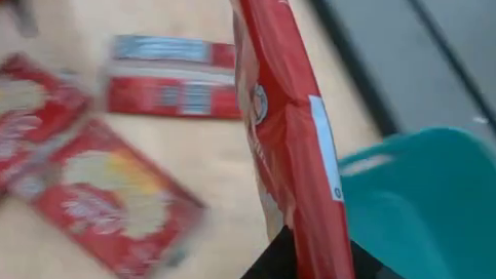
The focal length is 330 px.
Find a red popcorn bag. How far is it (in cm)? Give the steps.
Position in the image: (100, 191)
Edges: (53, 154), (177, 253)
Size in pixels = √((177 - 53)² + (253 - 154)²) = 159 px
Actual size ≈ 16.1 cm
Distance from the camera = focal length · actual size / size in pixels = 330 · 16.1 / 159 = 33.4 cm
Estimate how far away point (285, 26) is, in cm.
8.8
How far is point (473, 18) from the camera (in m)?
1.62
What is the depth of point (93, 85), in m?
0.37
